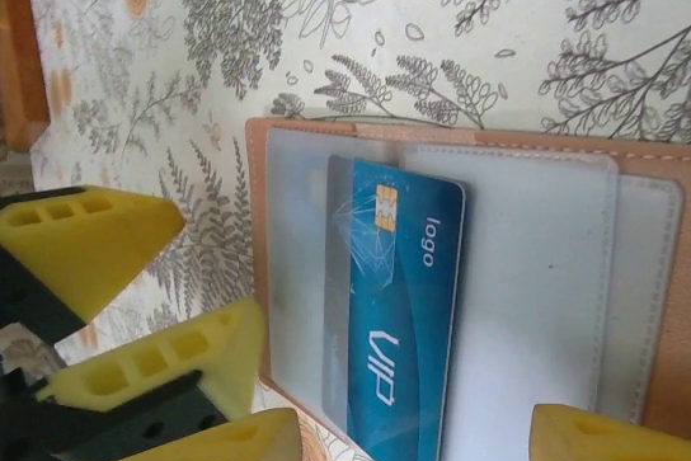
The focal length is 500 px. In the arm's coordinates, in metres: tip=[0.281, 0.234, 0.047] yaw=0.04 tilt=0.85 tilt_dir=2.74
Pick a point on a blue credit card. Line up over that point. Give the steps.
Blue credit card: pixel (393, 319)
Where the gripper would land: (511, 383)
Gap right in the image ≈ -0.033 m
Gap up in the image ≈ 0.010 m
Image right, in the arm's axes = (cos(yaw), sin(yaw)) = (cos(0.04), sin(0.04)) = (0.999, 0.040)
Image up, in the arm's axes = (-sin(yaw), cos(yaw)) = (-0.040, 0.999)
Move = gap right × image right + gap up × image up = -0.033 × (0.999, 0.040) + 0.010 × (-0.040, 0.999) = (-0.033, 0.009) m
Target = tip + move = (0.281, 0.234) + (-0.033, 0.009) = (0.248, 0.243) m
Length of the move = √((-0.033)² + 0.009²) = 0.034 m
Already lined up (within 0.02 m)? 0.034 ≥ 0.02, so no
